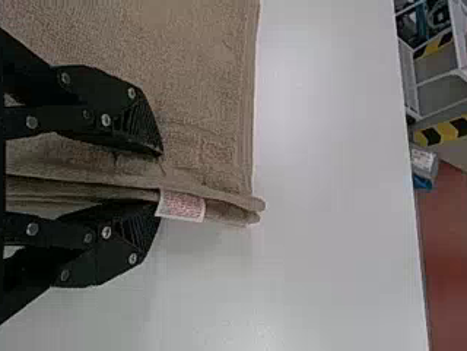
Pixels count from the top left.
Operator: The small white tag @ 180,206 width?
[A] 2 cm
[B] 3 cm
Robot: [A] 2 cm
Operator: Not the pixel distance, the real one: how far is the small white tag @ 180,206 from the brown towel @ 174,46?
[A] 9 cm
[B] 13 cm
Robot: [B] 13 cm
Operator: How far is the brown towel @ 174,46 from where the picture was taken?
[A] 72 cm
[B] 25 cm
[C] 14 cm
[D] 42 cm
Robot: [B] 25 cm
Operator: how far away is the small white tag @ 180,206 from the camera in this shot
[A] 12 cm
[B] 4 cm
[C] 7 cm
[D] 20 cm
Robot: [D] 20 cm
